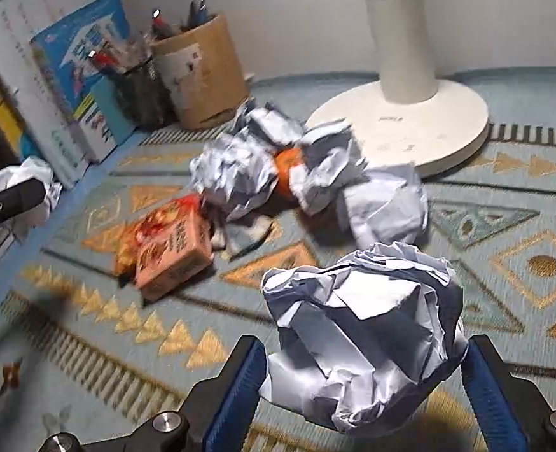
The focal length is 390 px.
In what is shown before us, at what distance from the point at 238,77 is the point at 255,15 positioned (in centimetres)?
7.8

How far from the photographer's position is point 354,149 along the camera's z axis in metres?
0.219

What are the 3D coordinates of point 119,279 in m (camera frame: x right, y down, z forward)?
(-0.131, 0.041, 0.301)

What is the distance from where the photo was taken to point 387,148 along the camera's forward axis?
0.902ft

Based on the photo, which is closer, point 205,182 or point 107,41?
point 205,182

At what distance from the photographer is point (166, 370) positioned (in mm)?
218

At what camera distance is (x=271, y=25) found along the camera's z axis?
0.417 meters

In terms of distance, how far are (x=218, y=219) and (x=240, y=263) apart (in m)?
0.040

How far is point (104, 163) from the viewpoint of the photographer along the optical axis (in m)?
0.513

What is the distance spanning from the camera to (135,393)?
213mm

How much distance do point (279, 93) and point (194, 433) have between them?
43.3 centimetres

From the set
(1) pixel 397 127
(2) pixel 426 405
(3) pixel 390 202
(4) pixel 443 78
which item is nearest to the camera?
(2) pixel 426 405

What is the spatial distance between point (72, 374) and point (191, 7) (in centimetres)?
36.9

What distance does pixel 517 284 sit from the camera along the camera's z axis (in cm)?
17.6

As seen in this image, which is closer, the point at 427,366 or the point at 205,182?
the point at 427,366

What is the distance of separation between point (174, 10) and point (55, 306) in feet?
1.273

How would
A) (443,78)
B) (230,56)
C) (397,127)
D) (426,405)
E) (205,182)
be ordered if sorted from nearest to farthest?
(426,405) < (205,182) < (397,127) < (443,78) < (230,56)

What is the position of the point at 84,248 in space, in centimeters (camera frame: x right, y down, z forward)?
(-19.7, 2.0, 36.0)

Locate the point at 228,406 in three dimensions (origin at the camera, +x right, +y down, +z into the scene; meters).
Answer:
(-0.013, 0.041, 0.083)

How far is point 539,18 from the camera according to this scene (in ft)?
0.857

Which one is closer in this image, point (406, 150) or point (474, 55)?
point (406, 150)

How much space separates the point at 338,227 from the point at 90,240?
257 millimetres

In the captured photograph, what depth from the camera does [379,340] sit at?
0.298 ft
